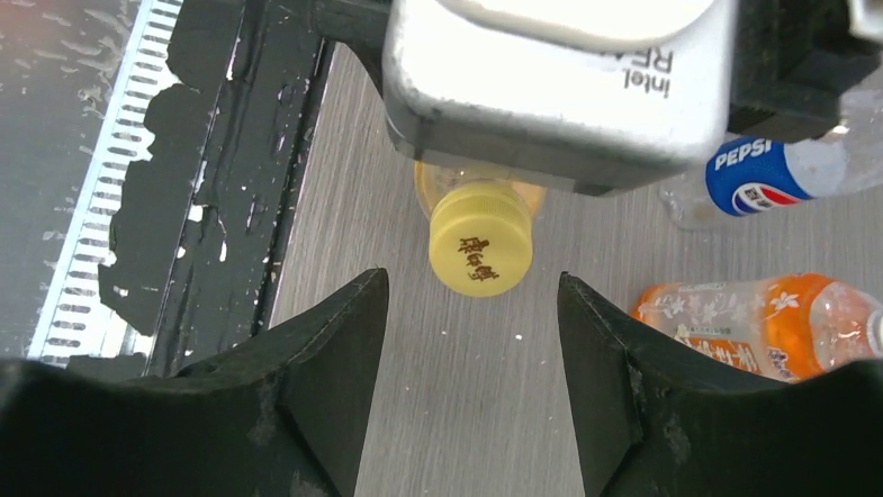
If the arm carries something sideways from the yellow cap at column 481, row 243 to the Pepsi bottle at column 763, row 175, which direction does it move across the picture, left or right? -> right
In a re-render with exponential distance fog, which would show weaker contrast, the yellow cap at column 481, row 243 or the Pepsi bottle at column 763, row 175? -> the Pepsi bottle
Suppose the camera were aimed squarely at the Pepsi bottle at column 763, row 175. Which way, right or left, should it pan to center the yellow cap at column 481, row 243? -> left
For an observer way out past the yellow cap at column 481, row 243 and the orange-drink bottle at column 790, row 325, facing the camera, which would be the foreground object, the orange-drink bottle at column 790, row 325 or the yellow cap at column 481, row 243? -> the orange-drink bottle
